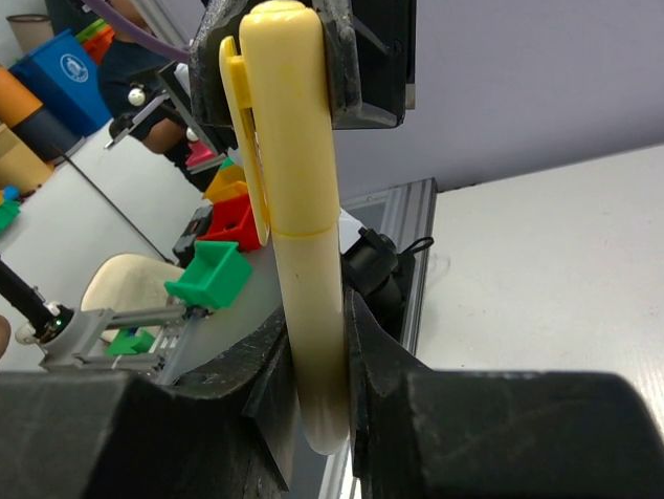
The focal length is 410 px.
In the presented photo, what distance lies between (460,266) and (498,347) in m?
0.152

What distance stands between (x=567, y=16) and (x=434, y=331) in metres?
0.468

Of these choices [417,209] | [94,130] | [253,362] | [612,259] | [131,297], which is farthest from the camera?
[94,130]

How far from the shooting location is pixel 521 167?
73.2 cm

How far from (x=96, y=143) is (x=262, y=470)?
8.857 feet

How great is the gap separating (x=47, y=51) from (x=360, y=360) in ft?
9.232

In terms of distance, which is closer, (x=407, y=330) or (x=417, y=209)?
(x=407, y=330)

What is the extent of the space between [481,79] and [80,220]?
7.282 ft

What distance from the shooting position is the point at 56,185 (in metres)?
2.136

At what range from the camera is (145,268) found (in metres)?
1.374

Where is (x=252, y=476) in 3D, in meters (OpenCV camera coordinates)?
(-0.014, 0.041, 0.074)

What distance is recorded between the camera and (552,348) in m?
0.477

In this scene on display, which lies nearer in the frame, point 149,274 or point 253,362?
point 253,362

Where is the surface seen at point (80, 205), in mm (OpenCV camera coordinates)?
(-1353, -234, 2213)

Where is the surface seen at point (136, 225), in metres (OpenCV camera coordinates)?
(-1.164, -0.141, 2.460)

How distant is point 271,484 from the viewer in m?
0.087

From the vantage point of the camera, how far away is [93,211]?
2.267 m

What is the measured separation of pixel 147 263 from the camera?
1.391 metres

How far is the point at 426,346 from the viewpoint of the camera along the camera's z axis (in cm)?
56.4

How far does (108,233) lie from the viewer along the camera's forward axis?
2.310 meters

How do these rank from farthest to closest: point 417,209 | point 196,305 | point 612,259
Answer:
point 196,305
point 417,209
point 612,259

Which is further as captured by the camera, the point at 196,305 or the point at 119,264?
the point at 119,264

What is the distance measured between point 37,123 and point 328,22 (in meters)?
2.684
